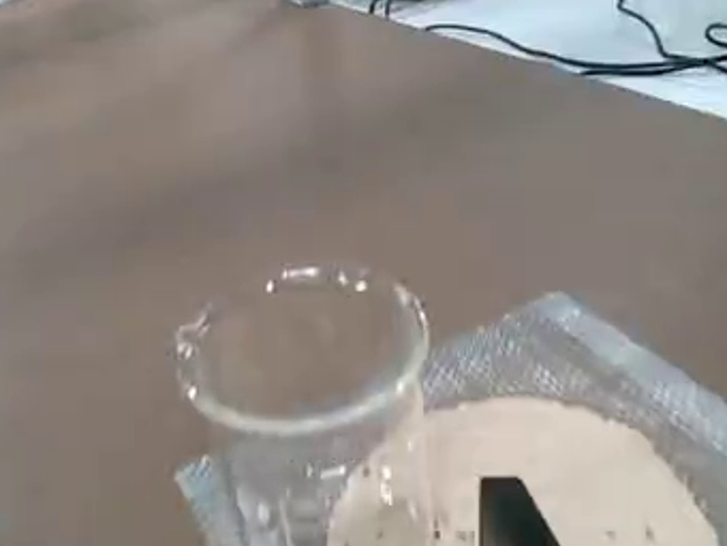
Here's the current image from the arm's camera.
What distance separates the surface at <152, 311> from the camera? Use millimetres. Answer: 514 mm.
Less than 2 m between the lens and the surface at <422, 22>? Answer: Yep.
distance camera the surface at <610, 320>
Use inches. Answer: 17.5 in.
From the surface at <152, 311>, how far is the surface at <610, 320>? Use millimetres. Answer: 268 mm.
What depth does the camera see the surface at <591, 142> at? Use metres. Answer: 0.620 m.
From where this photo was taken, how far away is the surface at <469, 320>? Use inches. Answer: 18.2 in.
